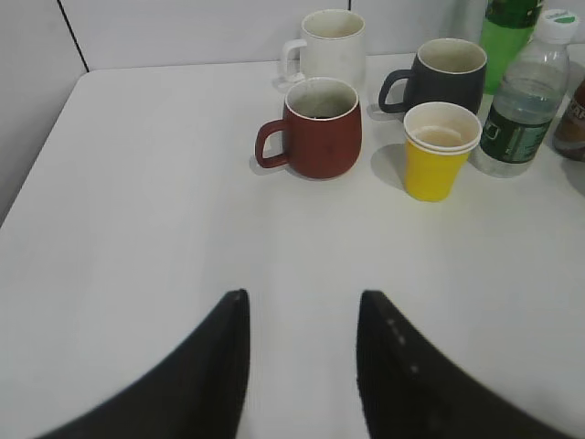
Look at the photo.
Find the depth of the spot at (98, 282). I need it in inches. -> 16.4 in.
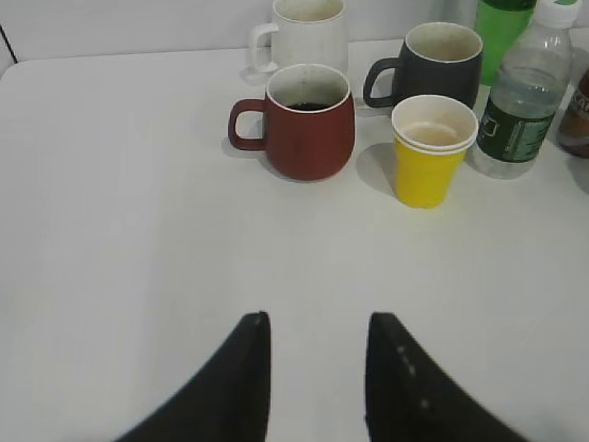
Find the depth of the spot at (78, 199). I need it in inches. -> 19.5 in.
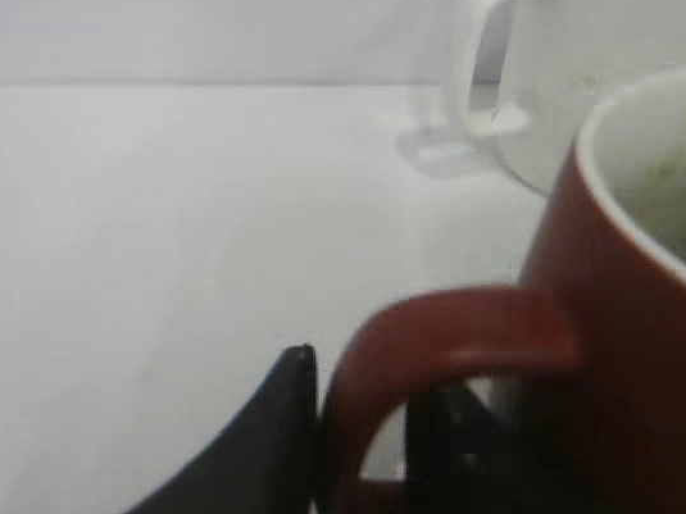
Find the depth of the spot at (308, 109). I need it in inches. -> 11.6 in.
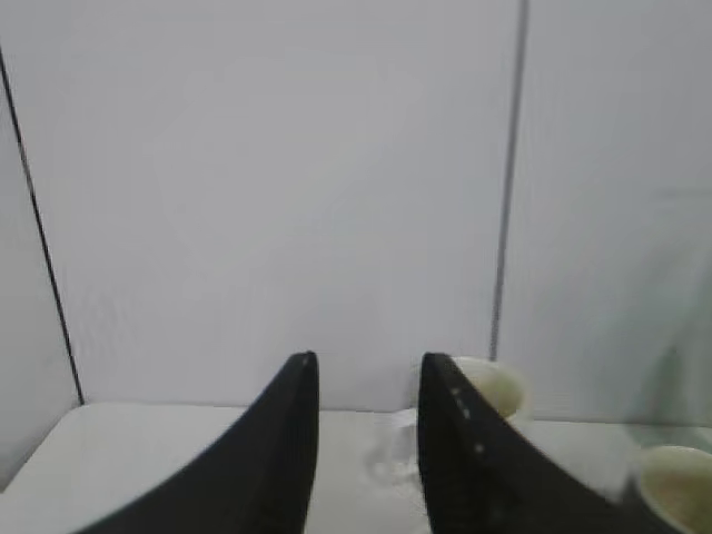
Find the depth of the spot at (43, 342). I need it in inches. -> 20.1 in.
